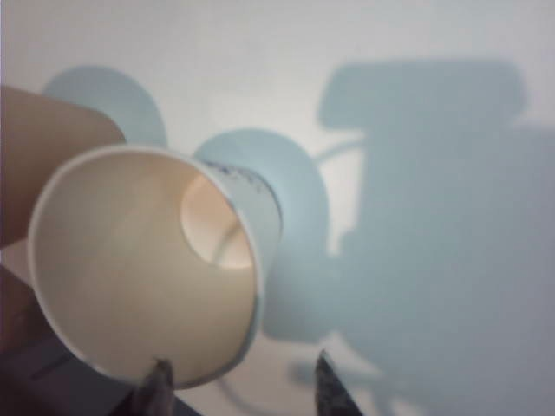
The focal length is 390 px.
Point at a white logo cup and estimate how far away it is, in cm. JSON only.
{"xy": [156, 269], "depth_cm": 17.0}
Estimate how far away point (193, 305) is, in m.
0.164
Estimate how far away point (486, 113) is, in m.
0.173
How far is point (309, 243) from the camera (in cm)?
19.5
